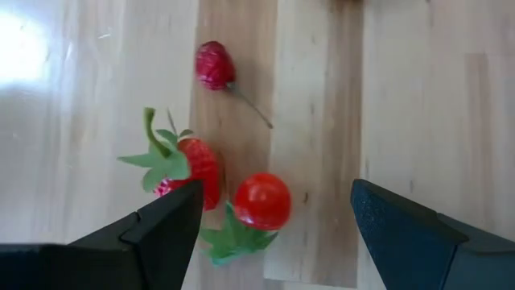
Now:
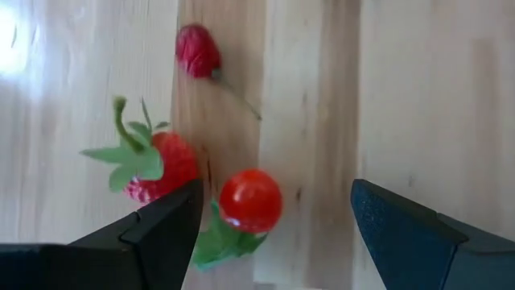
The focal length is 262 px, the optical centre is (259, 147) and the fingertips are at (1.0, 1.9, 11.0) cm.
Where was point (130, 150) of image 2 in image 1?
[160, 155]
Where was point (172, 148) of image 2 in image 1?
[197, 153]
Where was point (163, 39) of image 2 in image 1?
[182, 55]
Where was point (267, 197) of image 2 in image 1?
[278, 198]
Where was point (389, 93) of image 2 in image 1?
[389, 103]
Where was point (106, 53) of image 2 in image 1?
[131, 67]
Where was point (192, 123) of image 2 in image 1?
[209, 131]
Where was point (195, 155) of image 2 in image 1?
[215, 159]
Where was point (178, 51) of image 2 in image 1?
[196, 66]
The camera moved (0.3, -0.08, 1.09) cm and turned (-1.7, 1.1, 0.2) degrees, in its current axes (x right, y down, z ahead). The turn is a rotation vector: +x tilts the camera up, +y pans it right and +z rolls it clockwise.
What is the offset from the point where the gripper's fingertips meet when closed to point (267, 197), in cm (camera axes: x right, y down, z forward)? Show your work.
Match in image 1: (278, 198)
Lens distortion: small
Without the rotation = (278, 198) rotated by (1.7, -1.1, -0.2) degrees = (273, 190)
Parallax in y = 190 - 197 = -7 px, too small to triangulate
Estimated depth: about 10.2 cm
Right of the camera = (x - centre x) * depth / focal length = (267 - 259) * 10.2 / 262 = 0.3 cm
Down from the camera = (y - centre y) * depth / focal length = (197 - 147) * 10.2 / 262 = 1.9 cm
From the fingertips = (right, down, depth) - fingertips = (0.3, 1.9, 10.2) - (1.0, 1.9, 11.0) = (-0.7, 0.0, -0.8) cm
If I closed now, would that point be between the fingertips? yes
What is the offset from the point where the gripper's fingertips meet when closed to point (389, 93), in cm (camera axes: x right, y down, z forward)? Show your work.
Match in image 1: (389, 103)
Lens distortion: small
Without the rotation = (389, 103) rotated by (1.7, -1.1, -0.2) degrees = (383, 95)
Parallax in x = 383 - 389 = -6 px, too small to triangulate
Estimated depth: about 11.6 cm
Right of the camera = (x - centre x) * depth / focal length = (389 - 259) * 11.6 / 262 = 5.8 cm
Down from the camera = (y - centre y) * depth / focal length = (93 - 147) * 11.6 / 262 = -2.4 cm
From the fingertips = (right, down, depth) - fingertips = (5.8, -2.4, 11.6) - (1.0, 1.9, 11.0) = (4.8, -4.3, 0.6) cm
If I closed now, would that point be between the fingertips? no
